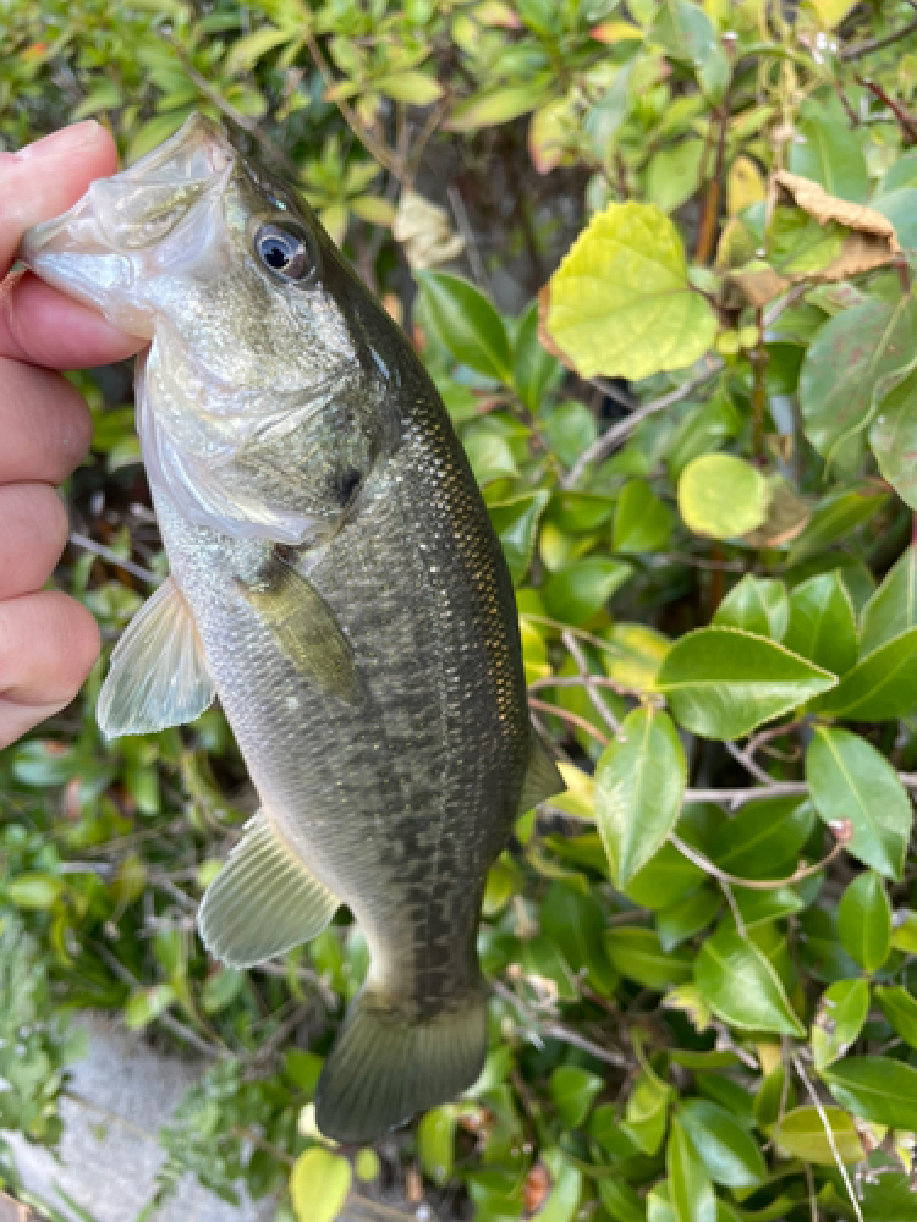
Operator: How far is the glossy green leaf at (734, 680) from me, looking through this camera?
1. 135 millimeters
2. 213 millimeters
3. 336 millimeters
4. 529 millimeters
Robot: 3
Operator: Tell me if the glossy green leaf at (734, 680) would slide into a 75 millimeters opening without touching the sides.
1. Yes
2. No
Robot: 1
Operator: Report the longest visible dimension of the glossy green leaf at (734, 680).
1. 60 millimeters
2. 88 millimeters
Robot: 1
